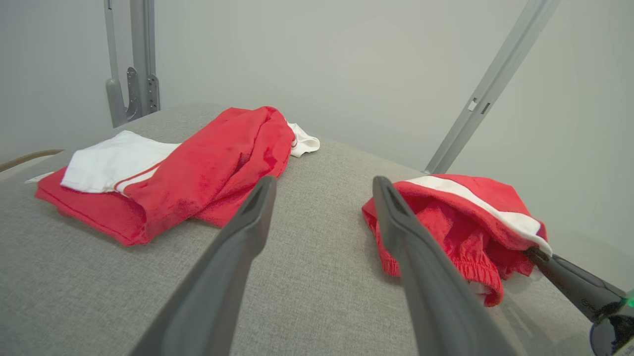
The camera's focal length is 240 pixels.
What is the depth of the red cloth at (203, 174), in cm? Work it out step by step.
Actual size ~ 22.7 cm
Edge pixels: (80, 219), (290, 144)
Size in pixels = sqrt((290 - 80)**2 + (219 - 144)**2) = 223 px
Distance from the camera = focal length * actual size / size in pixels = 240 * 22.7 / 223 = 24.4 cm
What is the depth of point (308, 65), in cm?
71.8
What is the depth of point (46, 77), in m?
0.51
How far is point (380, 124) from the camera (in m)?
0.77
